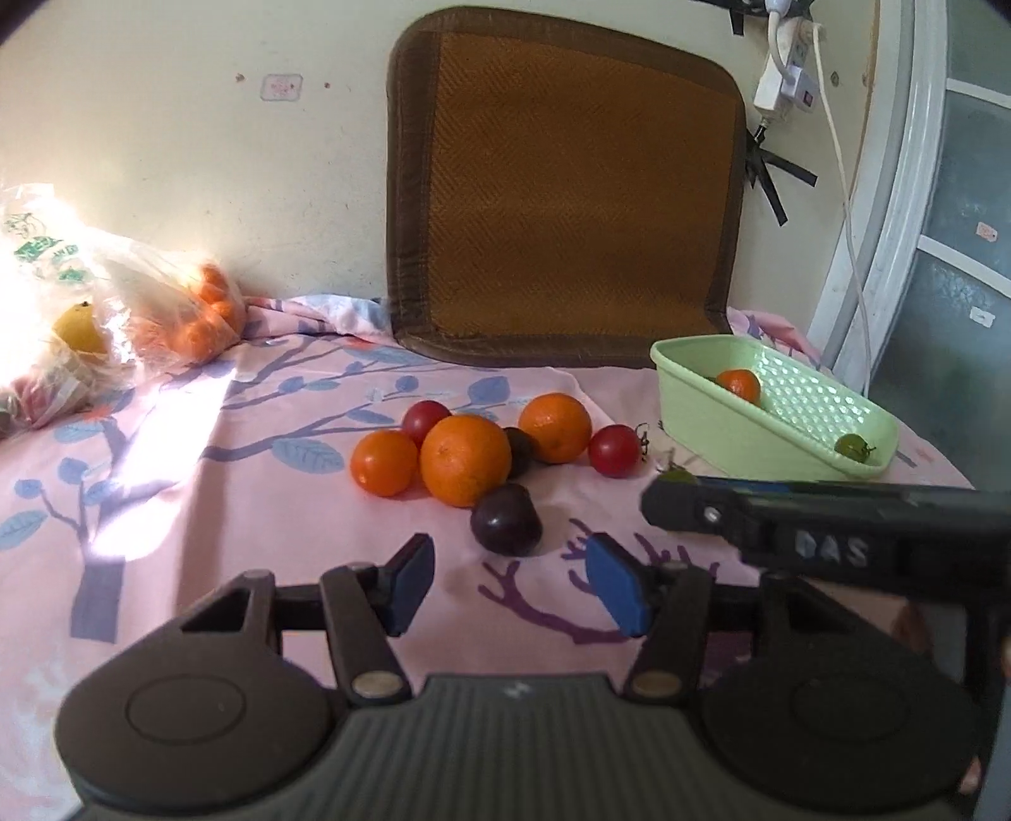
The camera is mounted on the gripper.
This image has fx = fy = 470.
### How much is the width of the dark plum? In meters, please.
0.026

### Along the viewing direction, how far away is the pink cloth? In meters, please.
0.163

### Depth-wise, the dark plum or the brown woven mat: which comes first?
dark plum

